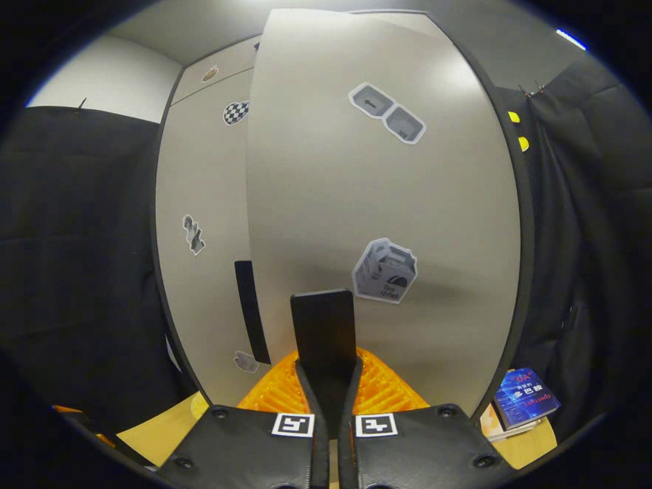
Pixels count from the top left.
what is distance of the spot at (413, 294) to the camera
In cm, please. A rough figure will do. Approximately 18 centimeters.
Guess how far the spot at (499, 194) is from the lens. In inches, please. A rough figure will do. Approximately 7 inches.
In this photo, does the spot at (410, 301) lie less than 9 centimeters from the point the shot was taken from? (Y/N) N.
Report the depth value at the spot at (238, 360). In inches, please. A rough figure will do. Approximately 12 inches.
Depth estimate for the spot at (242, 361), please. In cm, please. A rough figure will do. Approximately 30 centimeters.
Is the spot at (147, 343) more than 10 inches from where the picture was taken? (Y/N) Y.
